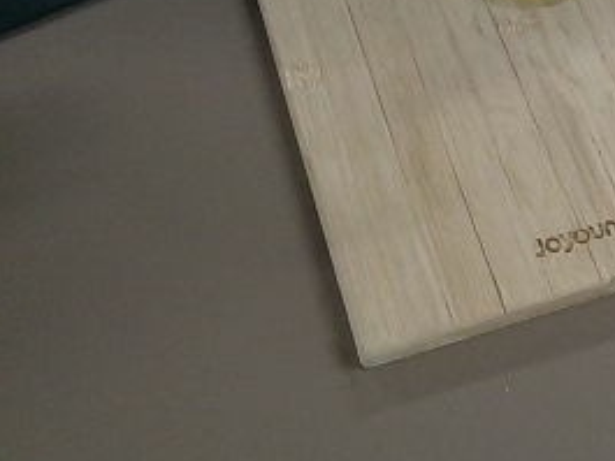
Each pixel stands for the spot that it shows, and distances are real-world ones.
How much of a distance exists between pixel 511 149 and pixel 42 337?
221mm

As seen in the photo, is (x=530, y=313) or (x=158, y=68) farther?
(x=158, y=68)

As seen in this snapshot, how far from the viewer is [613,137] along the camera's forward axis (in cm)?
48.5

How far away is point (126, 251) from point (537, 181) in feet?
0.616

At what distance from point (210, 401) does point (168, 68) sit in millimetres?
174

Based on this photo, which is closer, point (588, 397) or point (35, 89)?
point (588, 397)

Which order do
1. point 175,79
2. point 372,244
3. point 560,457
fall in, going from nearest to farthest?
point 560,457
point 372,244
point 175,79

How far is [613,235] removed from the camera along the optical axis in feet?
1.520

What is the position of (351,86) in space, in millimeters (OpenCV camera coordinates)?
(21, -69, 514)

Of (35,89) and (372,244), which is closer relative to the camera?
(372,244)

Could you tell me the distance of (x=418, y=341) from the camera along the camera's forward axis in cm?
45.5

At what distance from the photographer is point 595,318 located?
1.527 feet

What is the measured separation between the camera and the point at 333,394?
0.465 metres

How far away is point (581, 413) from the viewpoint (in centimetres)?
44.8

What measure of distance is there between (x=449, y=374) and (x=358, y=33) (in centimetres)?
17.5

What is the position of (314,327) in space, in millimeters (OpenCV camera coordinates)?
(4, 42, 480)

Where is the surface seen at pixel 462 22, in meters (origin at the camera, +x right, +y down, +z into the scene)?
(0.076, -0.104, 0.524)

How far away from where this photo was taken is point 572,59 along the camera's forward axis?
0.507m

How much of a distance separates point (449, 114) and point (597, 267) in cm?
10.2

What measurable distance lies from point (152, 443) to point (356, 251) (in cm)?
11.3

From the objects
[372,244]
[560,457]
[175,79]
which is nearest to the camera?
[560,457]

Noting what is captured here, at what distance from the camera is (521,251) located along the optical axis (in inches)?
18.33

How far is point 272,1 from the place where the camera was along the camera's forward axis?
1.778 feet
